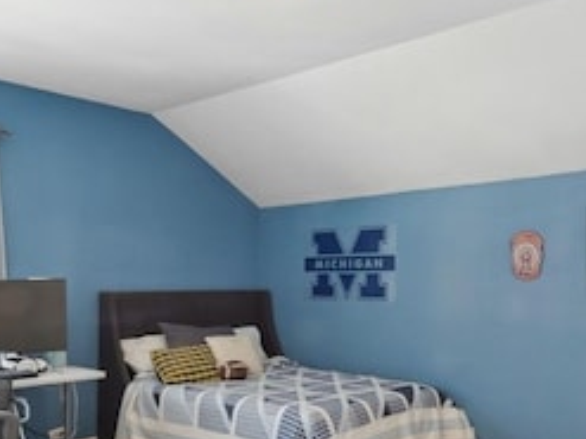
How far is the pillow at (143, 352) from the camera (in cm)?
456.6
